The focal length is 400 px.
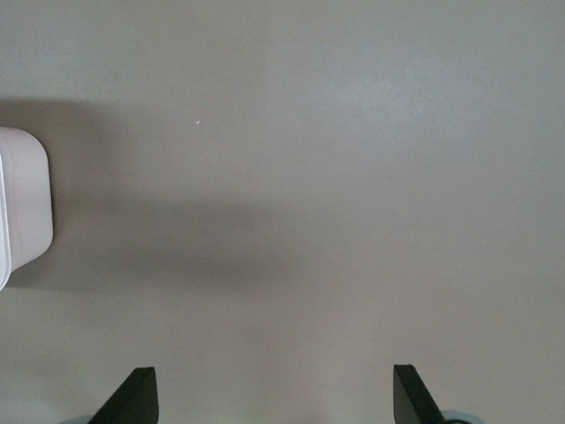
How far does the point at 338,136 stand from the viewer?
1.919 ft

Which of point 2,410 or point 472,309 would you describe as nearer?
point 472,309

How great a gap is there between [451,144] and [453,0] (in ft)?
0.633

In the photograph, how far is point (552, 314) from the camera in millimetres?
608

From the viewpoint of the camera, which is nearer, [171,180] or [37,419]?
[171,180]

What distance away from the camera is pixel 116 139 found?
607 mm

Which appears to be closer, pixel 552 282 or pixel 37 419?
pixel 552 282

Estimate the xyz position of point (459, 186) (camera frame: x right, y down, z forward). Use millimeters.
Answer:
(264, -39, 585)

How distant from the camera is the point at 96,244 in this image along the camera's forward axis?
63.8cm

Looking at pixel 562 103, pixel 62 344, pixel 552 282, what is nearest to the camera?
pixel 562 103

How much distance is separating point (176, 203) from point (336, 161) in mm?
249

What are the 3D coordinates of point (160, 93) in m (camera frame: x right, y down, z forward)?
(-0.176, -0.170, 0.592)

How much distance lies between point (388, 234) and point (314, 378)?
0.890ft

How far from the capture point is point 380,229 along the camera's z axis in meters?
0.604

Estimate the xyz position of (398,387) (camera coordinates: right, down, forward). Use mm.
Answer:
(40, 61, 135)

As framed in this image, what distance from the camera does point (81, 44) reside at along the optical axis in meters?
0.586

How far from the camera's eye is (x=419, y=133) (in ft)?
1.889

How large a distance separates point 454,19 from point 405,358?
514 mm

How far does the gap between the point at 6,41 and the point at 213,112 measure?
305mm

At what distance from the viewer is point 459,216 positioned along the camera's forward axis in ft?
1.944

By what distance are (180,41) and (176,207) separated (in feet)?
0.778

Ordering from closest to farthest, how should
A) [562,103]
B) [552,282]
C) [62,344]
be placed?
1. [562,103]
2. [552,282]
3. [62,344]

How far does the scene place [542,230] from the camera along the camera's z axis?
58.7cm
